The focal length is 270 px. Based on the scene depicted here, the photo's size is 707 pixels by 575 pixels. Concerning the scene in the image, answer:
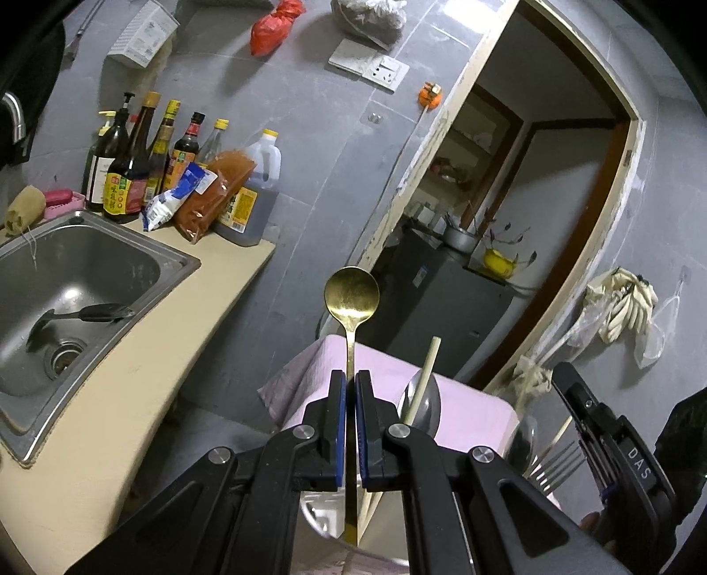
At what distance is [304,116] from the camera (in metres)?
0.500

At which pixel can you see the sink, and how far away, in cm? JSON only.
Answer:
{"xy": [176, 265], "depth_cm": 36.9}

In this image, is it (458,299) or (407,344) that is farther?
(407,344)

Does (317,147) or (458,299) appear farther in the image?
(458,299)

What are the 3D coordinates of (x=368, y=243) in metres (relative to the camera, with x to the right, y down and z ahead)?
(0.047, -0.160, 0.663)

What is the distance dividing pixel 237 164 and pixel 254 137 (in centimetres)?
12.6

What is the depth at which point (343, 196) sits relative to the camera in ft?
1.969

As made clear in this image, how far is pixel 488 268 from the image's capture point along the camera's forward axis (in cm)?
126.9

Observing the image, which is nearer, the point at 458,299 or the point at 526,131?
the point at 458,299

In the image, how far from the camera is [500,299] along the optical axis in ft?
3.925

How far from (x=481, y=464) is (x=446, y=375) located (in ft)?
4.830

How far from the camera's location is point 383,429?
0.085 m

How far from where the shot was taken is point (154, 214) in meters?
0.414

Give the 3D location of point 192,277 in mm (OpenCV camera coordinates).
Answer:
(-247, -49, 376)

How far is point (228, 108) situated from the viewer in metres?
0.470

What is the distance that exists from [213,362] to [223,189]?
587 mm

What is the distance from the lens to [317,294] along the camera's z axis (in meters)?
0.722

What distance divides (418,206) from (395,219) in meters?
1.340
